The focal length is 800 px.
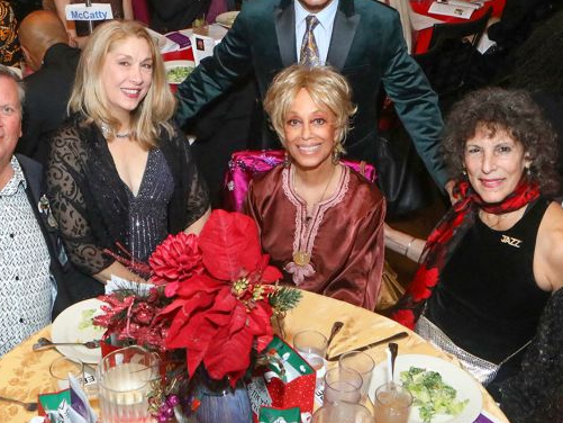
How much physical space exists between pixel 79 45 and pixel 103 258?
1.94 metres

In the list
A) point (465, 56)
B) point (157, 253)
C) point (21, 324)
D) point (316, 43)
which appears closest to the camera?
point (157, 253)

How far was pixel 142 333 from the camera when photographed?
1.50 metres

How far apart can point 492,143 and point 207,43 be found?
2.15 metres

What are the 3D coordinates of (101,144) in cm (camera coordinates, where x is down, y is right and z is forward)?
(-22, -60, 259)

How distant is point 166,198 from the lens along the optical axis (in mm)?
2710

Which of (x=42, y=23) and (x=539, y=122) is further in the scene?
(x=42, y=23)

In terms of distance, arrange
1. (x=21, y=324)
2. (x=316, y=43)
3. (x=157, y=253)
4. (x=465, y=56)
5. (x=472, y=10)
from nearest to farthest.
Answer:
(x=157, y=253)
(x=21, y=324)
(x=316, y=43)
(x=465, y=56)
(x=472, y=10)

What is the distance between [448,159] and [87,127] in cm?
118

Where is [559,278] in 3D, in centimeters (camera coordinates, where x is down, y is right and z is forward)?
(19, 77, 236)

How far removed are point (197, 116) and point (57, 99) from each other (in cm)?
78

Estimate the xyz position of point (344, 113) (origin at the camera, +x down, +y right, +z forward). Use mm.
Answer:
(-307, 192, 2519)

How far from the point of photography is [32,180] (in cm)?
243

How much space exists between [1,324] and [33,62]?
159cm

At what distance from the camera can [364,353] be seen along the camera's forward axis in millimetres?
1987

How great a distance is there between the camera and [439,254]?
8.46 ft

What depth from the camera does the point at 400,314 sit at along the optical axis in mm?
2598

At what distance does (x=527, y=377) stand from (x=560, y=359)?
0.31ft

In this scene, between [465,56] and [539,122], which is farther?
[465,56]

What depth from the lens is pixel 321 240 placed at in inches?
102

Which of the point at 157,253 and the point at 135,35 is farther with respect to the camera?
the point at 135,35

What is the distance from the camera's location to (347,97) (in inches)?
100

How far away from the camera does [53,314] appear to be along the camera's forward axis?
8.31ft
